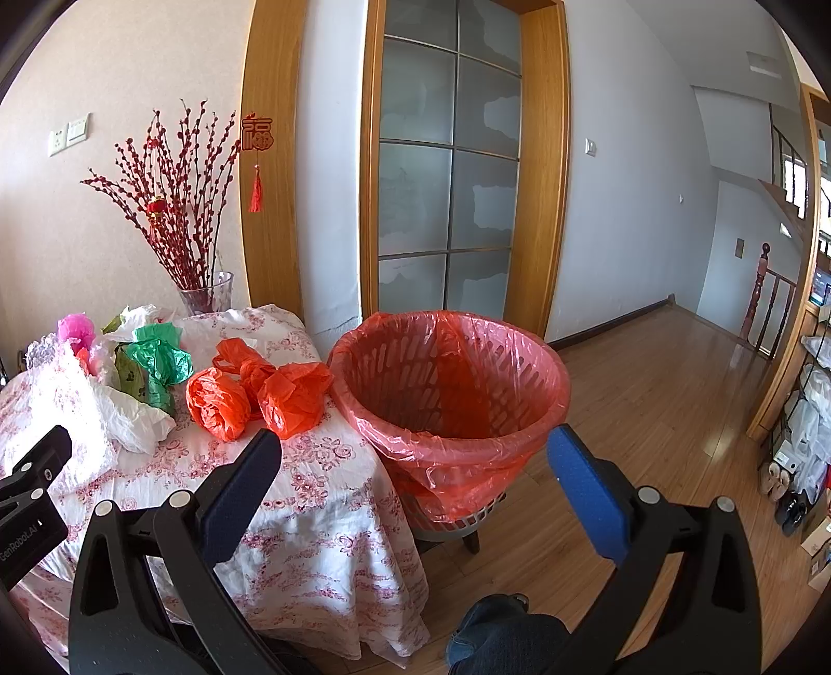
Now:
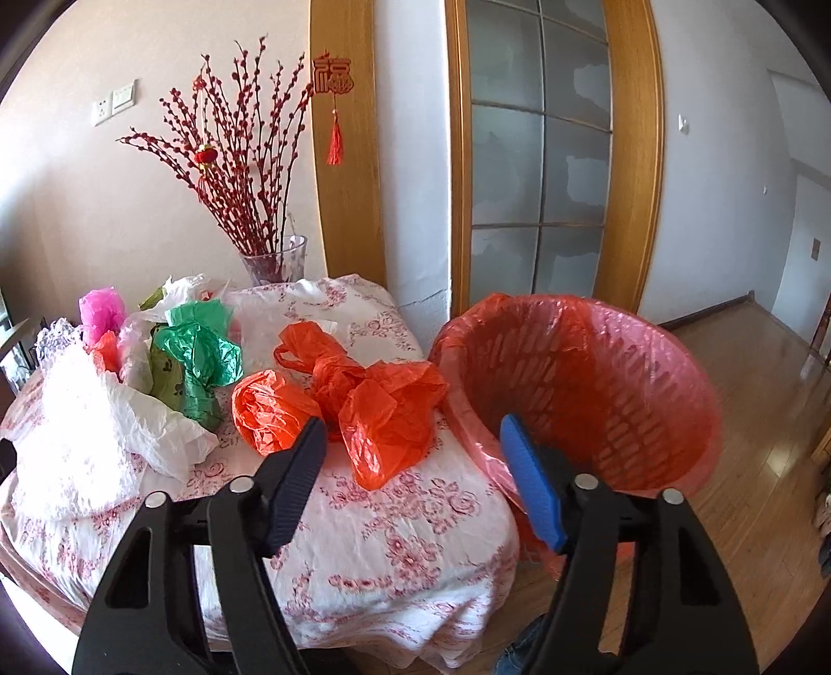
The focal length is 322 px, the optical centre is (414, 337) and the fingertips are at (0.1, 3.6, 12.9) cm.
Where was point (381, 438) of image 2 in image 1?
[285, 408]
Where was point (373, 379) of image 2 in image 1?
[280, 373]
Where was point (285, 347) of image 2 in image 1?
[220, 356]
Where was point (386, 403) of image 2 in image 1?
[288, 386]
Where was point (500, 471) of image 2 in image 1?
[367, 428]
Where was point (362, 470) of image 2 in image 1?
[273, 428]
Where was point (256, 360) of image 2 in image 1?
[199, 367]
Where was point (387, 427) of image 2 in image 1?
[290, 401]
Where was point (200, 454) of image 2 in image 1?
[163, 432]
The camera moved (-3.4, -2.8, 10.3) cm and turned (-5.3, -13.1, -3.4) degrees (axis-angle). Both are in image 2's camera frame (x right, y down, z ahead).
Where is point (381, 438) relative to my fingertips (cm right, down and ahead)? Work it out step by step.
In image 1: (285, 408)
Lens distortion: small
Corrected for the turn = (285, 408) rotated by (5.3, 13.1, 3.4) degrees = (363, 369)
Parallax in y = 369 - 438 = -69 px
Pixels from centre = 369 - 337 = 32 px
Depth = (focal length * move down - pixels from centre * move ahead) / parallax = (322 * (-2.8) - 32 * 10.3) / (-69) = (-901.6 - 329.6) / (-69) = -1231.2 / (-69) = 17.8 cm
Right of the camera: about -1.9 cm
Down from the camera: about 5.8 cm
Offset = (right, down, depth) - fingertips = (-1.9, 5.8, 17.8) - (0.1, 3.6, 12.9) = (-2.0, 2.2, 4.9) cm
If I closed now, would that point be between the fingertips? no
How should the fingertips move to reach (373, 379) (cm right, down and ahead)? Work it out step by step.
In image 1: (280, 373)
Lens distortion: small
Corrected for the turn = (280, 373) rotated by (5.3, 13.1, 3.4) degrees = (360, 336)
Parallax in y = 336 - 379 = -43 px
Pixels from centre = 336 - 337 = -1 px
Depth = (focal length * move down - pixels from centre * move ahead) / parallax = (322 * (-2.8) - (-1) * 10.3) / (-43) = (-901.6 - (-10.3)) / (-43) = -891.3 / (-43) = 20.7 cm
Right of the camera = (x - centre x) * depth / focal length = (373 - 414) * 20.7 / 322 = -2.6 cm
Down from the camera = (y - centre y) * depth / focal length = (379 - 337) * 20.7 / 322 = 2.7 cm
Offset = (right, down, depth) - fingertips = (-2.6, 2.7, 20.7) - (0.1, 3.6, 12.9) = (-2.7, -0.9, 7.8) cm
If I closed now, would that point be between the fingertips? no
